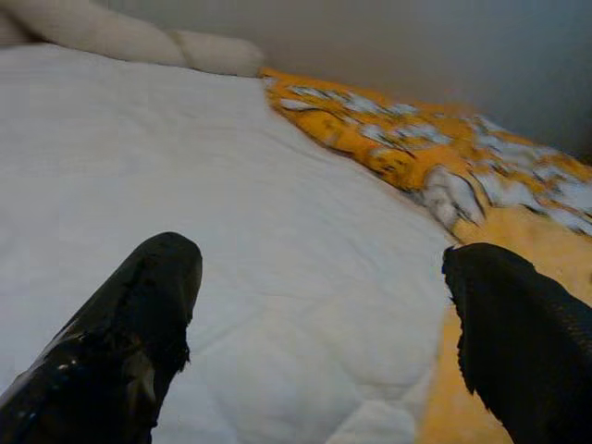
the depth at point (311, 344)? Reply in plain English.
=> 35.1 centimeters, roughly.
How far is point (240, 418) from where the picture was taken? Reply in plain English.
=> Looks like 30.0 centimeters.
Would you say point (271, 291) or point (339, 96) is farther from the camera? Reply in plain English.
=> I think point (339, 96).
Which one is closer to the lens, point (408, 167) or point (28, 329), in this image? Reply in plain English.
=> I'd say point (28, 329).
